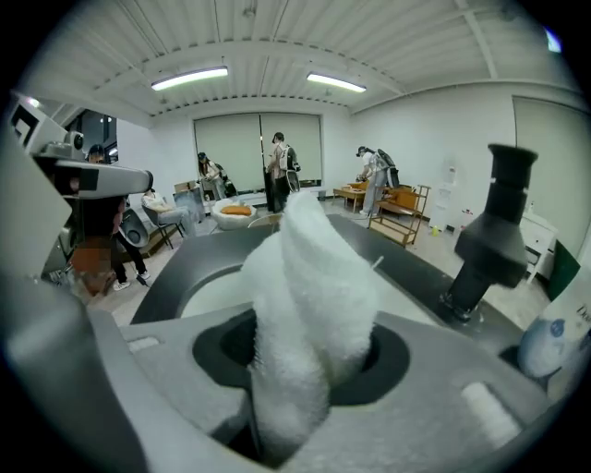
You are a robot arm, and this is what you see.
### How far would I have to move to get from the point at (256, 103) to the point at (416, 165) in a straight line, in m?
It's about 4.0 meters.

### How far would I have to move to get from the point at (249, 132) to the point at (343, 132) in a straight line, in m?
It's about 2.8 meters.

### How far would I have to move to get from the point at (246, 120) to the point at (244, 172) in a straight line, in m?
It's about 1.4 meters.

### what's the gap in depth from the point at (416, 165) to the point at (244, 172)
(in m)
It's 1.2 meters deeper.

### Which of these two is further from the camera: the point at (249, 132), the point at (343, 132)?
The point at (343, 132) sits farther back.

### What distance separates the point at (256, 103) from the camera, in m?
About 2.7 meters from the camera.

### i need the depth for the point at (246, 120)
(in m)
Roughly 3.0 meters.

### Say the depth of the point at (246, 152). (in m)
It's about 3.4 meters away.

